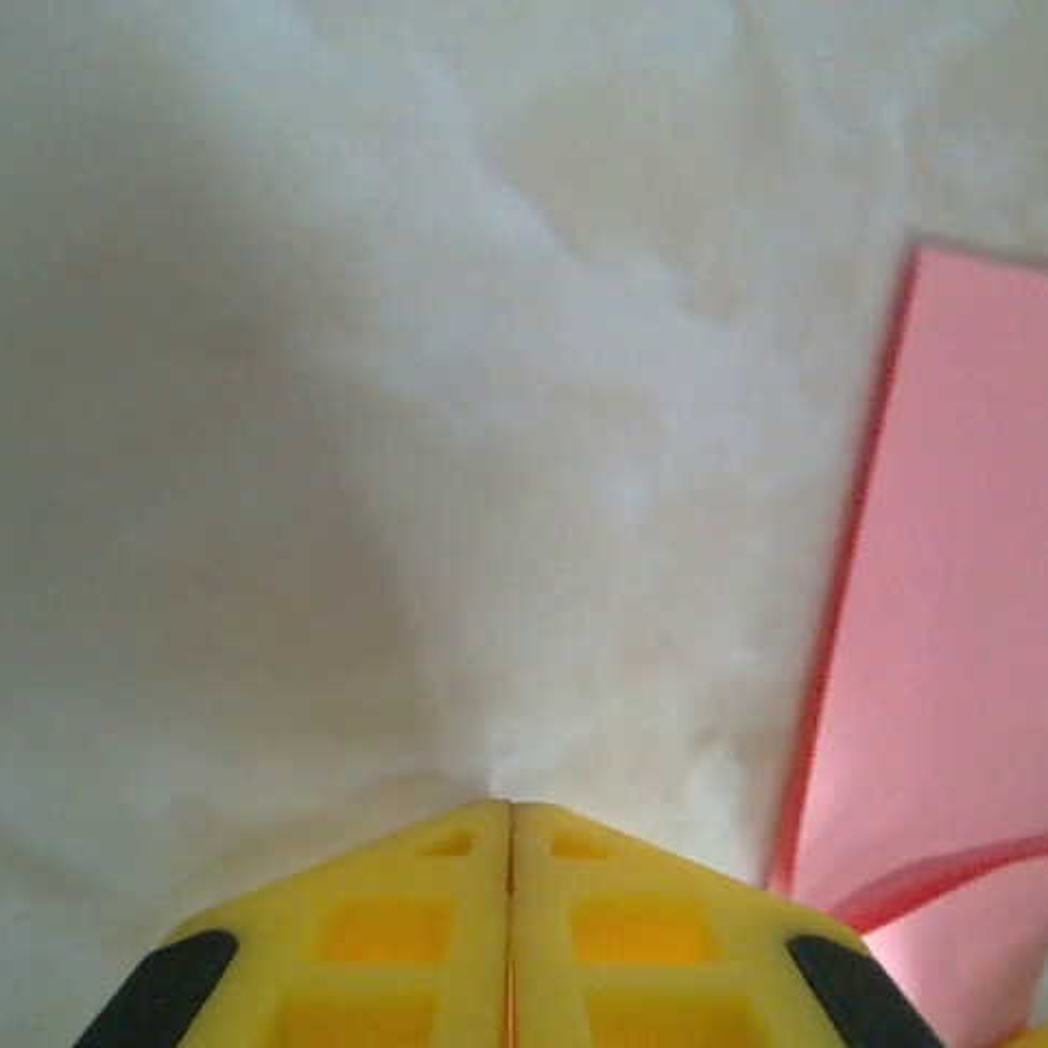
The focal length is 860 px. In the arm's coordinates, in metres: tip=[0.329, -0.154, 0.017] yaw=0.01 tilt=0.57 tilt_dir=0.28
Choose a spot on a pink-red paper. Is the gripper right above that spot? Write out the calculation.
Pink-red paper: at (1040, 503)
Where the gripper would land: (494, 826)
Error right in the image ≈ 0.096 m
Error up in the image ≈ 0.025 m
Image right, in the arm's axes = (cos(yaw), sin(yaw)) = (cos(0.01), sin(0.01)) = (1.000, 0.010)
Image up, in the arm's axes = (-sin(yaw), cos(yaw)) = (-0.010, 1.000)
Move = error right × image right + error up × image up = 0.096 × (1.000, 0.010) + 0.025 × (-0.010, 1.000) = (0.096, 0.026) m
New position = tip + move = (0.329, -0.154) + (0.096, 0.026) = (0.425, -0.128) m
Length of the move = √(0.096² + 0.026²) = 0.099 m
Lined up (within 0.02 m)? 0.099 ≥ 0.02, so no
